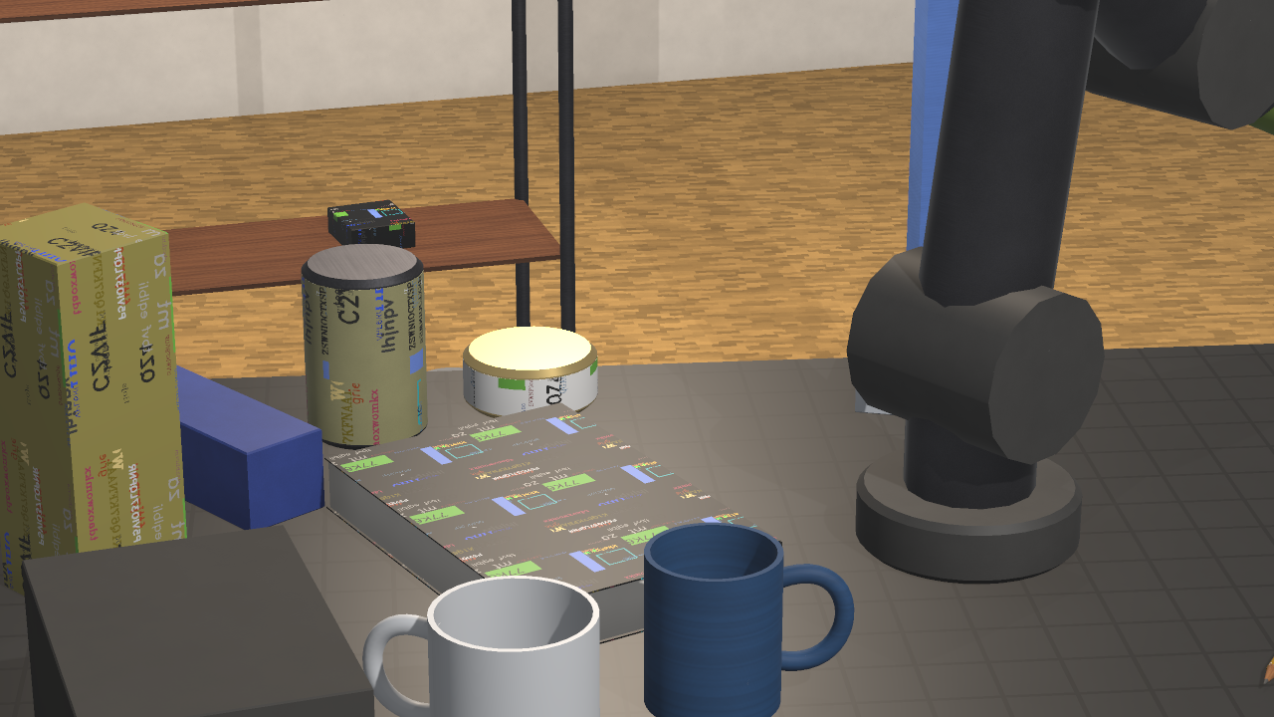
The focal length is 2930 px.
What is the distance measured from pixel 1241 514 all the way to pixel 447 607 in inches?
20.60

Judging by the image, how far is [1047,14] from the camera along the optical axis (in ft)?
5.031

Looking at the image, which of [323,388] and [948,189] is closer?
[948,189]

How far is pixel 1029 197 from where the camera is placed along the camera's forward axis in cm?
156.1

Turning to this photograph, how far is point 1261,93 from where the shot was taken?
1.719 meters

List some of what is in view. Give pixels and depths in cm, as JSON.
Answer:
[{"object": "mug", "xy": [726, 620], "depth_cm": 142.6}]

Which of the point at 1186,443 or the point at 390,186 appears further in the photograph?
the point at 390,186

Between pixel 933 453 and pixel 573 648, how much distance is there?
322mm

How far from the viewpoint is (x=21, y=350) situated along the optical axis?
152.5 cm

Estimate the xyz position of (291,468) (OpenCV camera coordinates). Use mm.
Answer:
(-198, 63, 1673)

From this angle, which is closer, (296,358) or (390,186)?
(296,358)

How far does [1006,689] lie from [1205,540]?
0.739ft

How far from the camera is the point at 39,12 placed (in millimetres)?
2947

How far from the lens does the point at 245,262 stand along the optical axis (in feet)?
10.380

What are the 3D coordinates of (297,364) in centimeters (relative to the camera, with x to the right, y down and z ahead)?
(-43.4, 0.8, 373.6)

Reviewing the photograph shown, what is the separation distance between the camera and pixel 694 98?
487.4cm

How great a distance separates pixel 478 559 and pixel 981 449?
28.2 cm

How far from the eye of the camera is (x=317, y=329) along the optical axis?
1.758m
